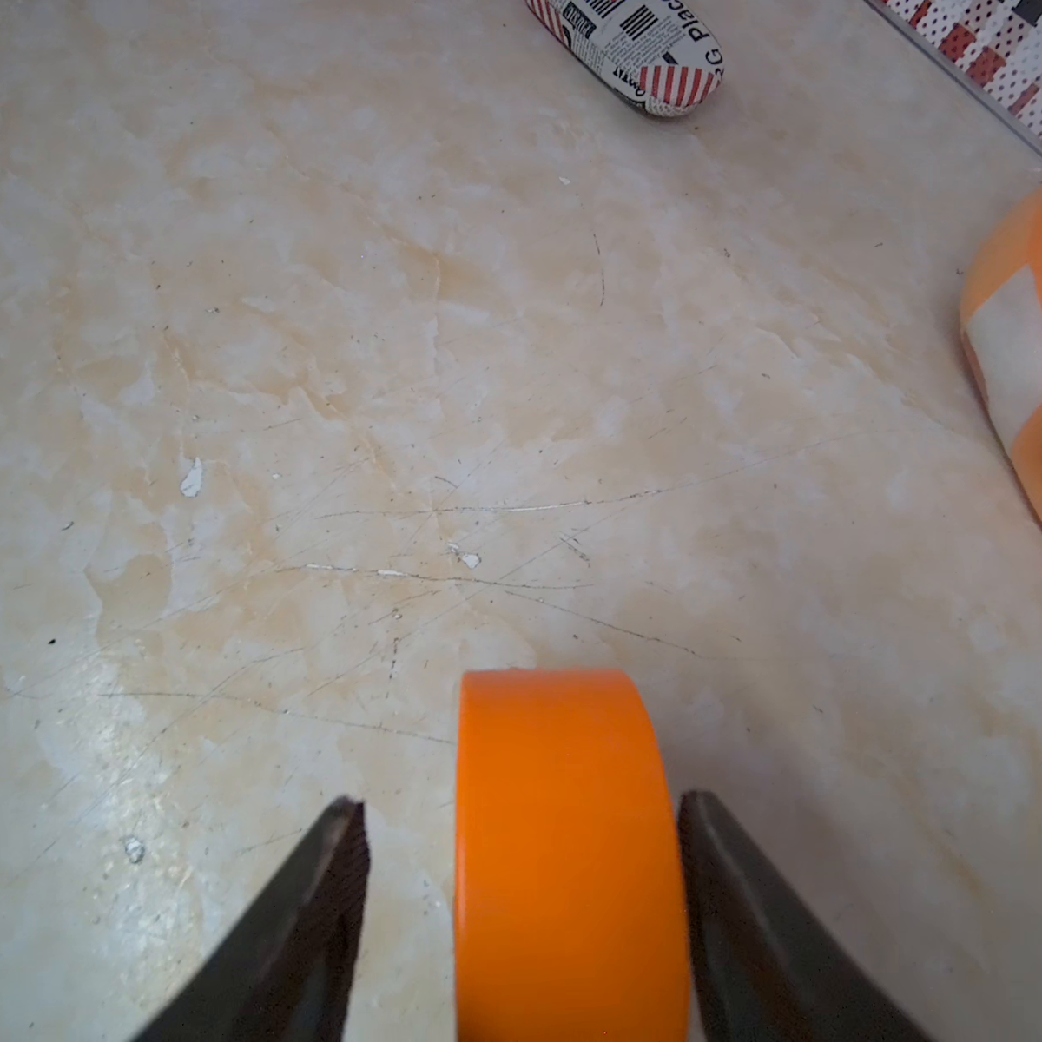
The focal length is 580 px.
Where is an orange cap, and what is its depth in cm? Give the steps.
Location: (570, 920)
Endpoints: (456, 856), (679, 856)
Span in pixels = 679 - 456 = 223 px
Physical span ~ 3.2 cm
Distance = focal length * physical span / span in pixels = 580 * 3.2 / 223 = 8.3 cm
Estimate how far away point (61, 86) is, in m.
0.328
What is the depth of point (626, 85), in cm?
35.2
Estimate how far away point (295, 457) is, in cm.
25.0
